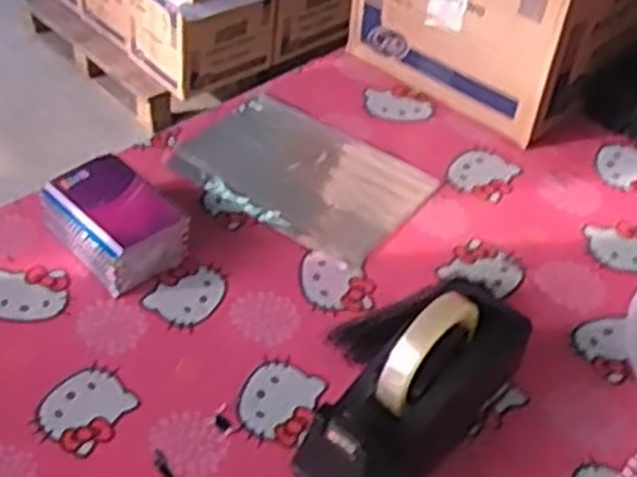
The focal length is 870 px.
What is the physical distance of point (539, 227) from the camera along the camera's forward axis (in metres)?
0.980

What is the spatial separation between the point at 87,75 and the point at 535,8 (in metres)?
2.056

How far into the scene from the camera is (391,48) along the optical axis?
3.799 ft

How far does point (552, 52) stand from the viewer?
992mm

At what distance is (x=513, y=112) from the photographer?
1.073 metres

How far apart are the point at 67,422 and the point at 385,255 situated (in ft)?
1.217

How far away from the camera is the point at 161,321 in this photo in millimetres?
837

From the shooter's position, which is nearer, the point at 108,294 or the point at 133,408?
the point at 133,408

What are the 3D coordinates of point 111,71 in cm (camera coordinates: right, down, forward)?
(-65.4, -52.9, 271.3)

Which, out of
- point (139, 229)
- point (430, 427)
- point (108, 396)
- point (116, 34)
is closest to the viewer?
point (430, 427)

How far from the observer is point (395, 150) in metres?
1.087

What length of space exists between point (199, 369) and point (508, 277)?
335 millimetres

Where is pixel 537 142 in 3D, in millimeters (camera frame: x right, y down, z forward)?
(259, -115, 1086)

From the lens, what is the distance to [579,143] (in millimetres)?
1092

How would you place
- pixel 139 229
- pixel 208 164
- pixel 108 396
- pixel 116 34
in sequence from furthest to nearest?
1. pixel 116 34
2. pixel 208 164
3. pixel 139 229
4. pixel 108 396

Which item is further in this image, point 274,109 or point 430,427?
point 274,109

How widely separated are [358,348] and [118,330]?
22.6 centimetres

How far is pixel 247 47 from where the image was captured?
260.3 centimetres

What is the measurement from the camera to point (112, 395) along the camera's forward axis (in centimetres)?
76.2

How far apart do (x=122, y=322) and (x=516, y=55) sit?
539 millimetres

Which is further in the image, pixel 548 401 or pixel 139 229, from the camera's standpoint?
pixel 139 229

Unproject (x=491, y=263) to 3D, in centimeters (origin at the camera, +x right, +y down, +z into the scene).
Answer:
(17.6, 2.6, 93.2)

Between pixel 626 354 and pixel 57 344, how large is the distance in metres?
0.528
